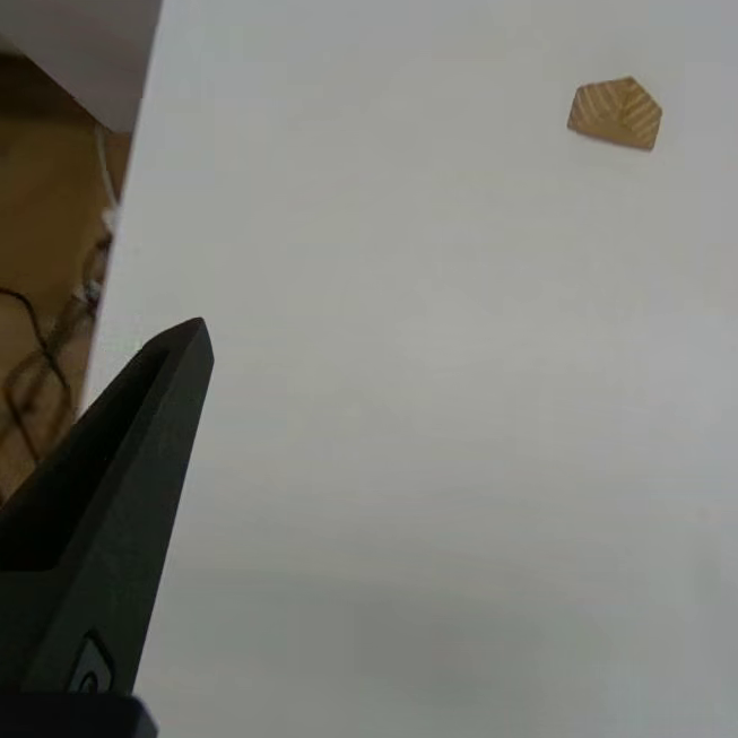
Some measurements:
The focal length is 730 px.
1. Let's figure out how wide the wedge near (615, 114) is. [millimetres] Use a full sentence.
In reality, the wedge near (615, 114) is 34 millimetres wide.
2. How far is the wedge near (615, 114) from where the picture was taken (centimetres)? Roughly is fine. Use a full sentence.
The z-distance from the camera to the wedge near (615, 114) is 38 centimetres.
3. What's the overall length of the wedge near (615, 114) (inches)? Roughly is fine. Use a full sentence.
The estimate for the length of the wedge near (615, 114) is 2 inches.
